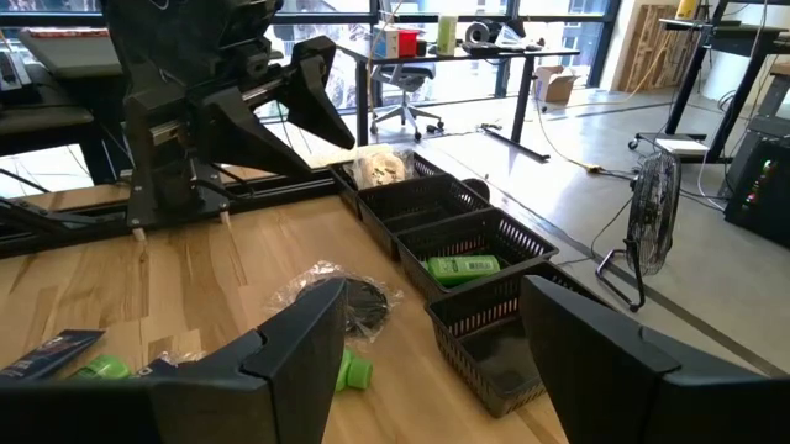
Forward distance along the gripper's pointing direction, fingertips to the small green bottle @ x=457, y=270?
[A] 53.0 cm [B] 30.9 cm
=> B
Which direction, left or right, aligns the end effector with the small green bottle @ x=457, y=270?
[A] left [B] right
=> B
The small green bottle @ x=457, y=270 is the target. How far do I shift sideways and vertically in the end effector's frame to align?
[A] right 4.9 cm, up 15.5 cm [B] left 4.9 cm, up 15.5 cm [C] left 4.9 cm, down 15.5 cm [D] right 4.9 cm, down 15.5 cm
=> D
